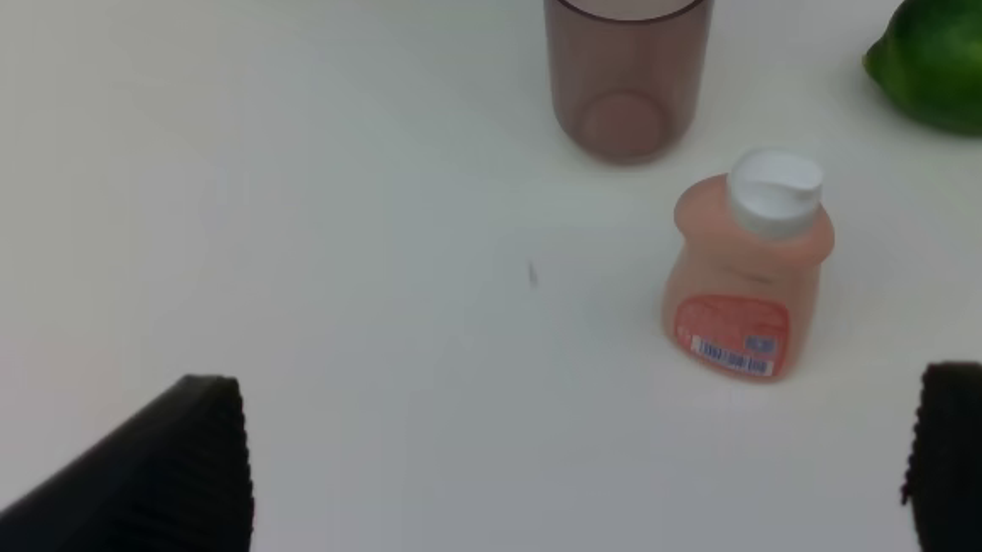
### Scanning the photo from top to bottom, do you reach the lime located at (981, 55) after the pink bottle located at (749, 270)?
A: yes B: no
B

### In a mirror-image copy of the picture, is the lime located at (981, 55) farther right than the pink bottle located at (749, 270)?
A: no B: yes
A

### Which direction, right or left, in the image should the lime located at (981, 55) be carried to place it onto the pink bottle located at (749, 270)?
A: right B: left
B

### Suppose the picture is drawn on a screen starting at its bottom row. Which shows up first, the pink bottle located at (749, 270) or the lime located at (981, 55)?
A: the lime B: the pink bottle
B

